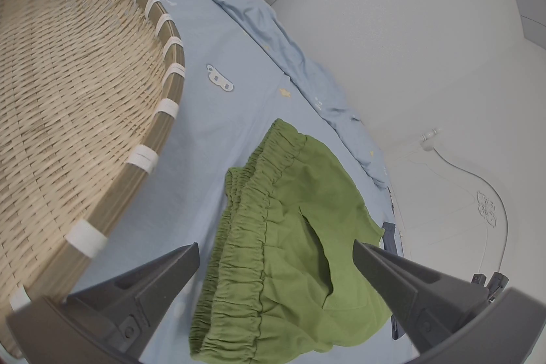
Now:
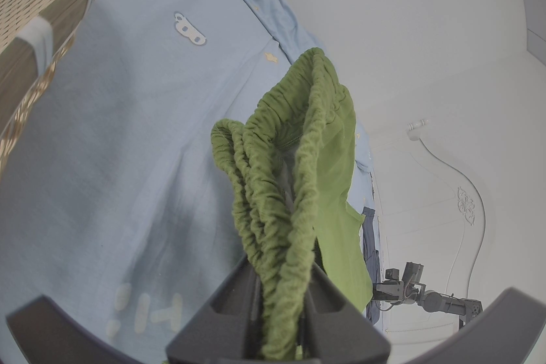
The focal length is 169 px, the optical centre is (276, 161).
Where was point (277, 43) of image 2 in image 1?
[288, 77]
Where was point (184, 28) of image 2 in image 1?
[216, 78]
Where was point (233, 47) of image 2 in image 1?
[254, 89]
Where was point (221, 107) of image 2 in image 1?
[252, 143]
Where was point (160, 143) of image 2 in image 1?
[212, 171]
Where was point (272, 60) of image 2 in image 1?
[286, 95]
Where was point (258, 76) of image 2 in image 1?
[276, 111]
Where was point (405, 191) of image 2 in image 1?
[424, 202]
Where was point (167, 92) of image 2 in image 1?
[212, 133]
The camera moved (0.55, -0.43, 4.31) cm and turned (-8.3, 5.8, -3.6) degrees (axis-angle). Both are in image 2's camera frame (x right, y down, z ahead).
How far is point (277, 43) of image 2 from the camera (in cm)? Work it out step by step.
Same point in image 1: (288, 77)
Lens distortion: too large to triangulate
Depth by eye ≈ 37.8 cm
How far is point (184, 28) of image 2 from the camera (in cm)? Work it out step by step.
Same point in image 1: (216, 78)
Lens distortion: too large to triangulate
Depth by eye ≈ 14.5 cm
